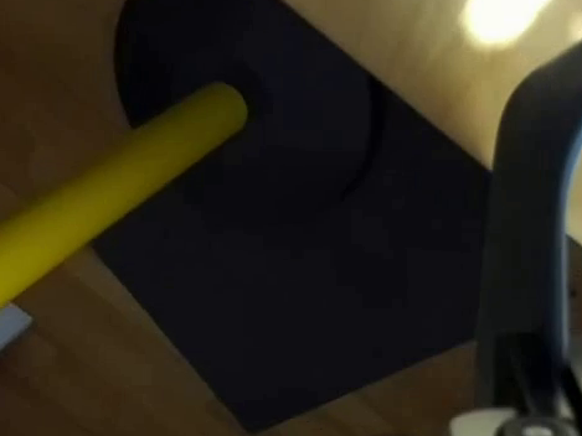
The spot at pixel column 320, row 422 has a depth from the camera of 1.392 m.
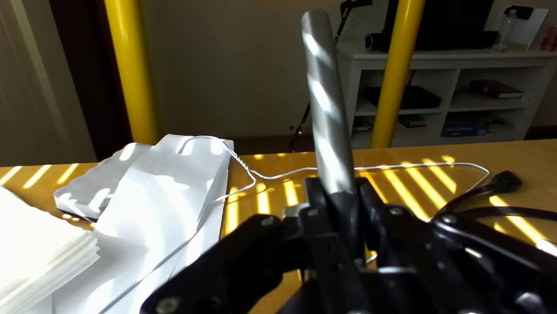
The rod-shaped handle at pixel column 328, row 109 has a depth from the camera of 0.157 m.
